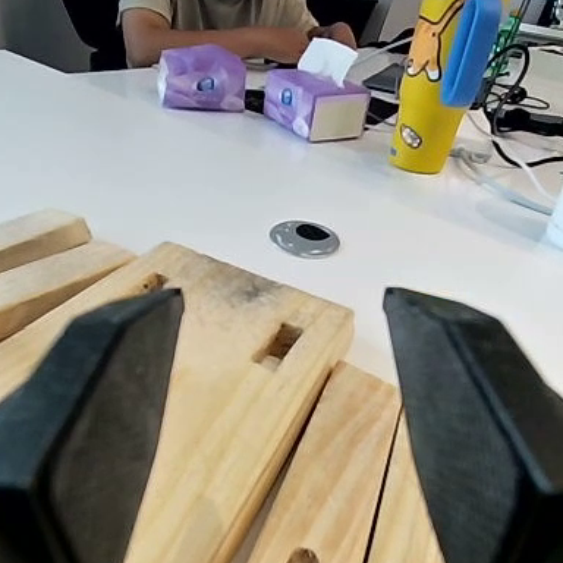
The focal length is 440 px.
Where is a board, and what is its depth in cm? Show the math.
Position in the image: (308, 557)
Endpoints: (280, 487), (372, 525)
Size in the image = sqrt((372 - 280)^2 + (525 - 487)^2) = 100 px
Physical size: about 3.5 cm
Distance from the camera = focal length * physical size / size in the image = 440 * 3.5 / 100 = 15.4 cm
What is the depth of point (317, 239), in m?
0.359
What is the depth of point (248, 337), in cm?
22.2
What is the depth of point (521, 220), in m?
0.445
